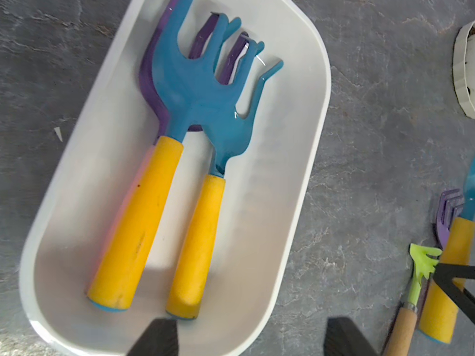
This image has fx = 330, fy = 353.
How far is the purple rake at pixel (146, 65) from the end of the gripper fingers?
175 millimetres
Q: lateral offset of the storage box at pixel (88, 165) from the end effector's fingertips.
108 millimetres left
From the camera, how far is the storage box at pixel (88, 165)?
224 millimetres
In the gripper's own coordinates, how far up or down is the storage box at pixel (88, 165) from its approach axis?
22 millimetres down
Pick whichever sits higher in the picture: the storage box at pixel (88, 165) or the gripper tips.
the storage box at pixel (88, 165)
